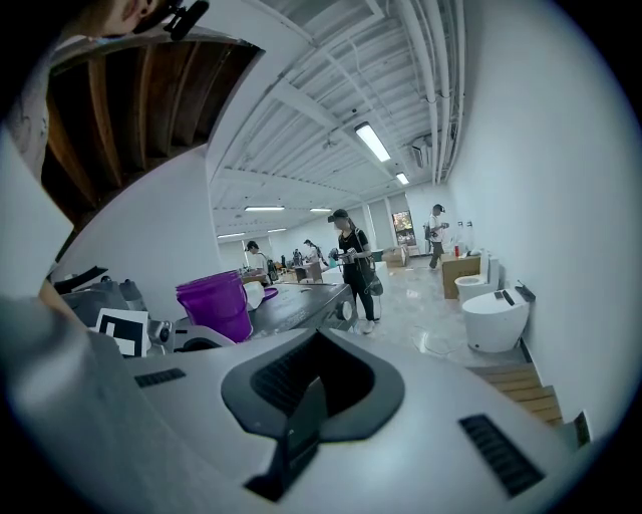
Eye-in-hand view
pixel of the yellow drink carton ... not in view
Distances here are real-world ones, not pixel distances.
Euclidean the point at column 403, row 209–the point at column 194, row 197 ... 5.0 metres
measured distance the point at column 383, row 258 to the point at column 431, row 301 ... 2.8 metres
